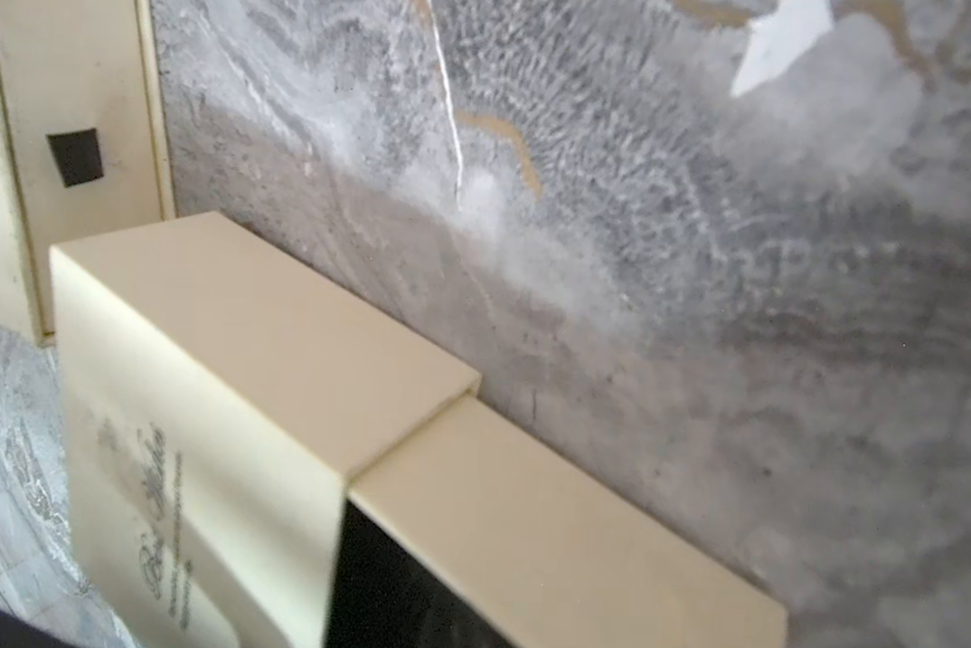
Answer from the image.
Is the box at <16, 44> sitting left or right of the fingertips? I'd say left.
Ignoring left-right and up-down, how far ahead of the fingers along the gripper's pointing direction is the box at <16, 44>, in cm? That'd be 7.0cm.
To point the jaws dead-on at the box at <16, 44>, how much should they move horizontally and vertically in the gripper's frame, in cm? You'd move 9.9cm left and 6.7cm up.
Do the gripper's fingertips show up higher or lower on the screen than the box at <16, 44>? The gripper's fingertips are lower in the picture.
